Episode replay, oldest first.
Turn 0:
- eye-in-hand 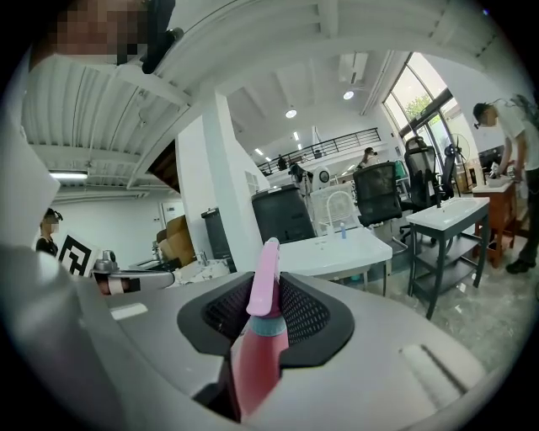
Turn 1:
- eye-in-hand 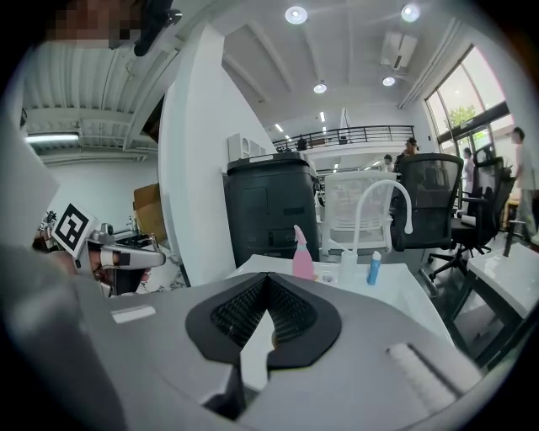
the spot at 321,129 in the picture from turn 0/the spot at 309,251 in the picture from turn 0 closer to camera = spot at 309,251 in the picture from turn 0
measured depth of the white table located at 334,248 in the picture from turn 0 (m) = 0.73
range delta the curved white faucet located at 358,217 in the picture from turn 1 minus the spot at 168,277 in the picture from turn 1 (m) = -0.27
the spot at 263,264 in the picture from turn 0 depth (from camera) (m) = 0.10
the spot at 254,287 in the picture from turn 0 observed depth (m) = 0.09
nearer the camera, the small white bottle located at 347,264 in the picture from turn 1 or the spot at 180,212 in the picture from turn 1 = small white bottle located at 347,264 in the picture from turn 1
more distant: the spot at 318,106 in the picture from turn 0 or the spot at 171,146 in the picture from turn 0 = spot at 318,106 in the picture from turn 0
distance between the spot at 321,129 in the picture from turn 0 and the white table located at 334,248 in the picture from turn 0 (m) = 6.58
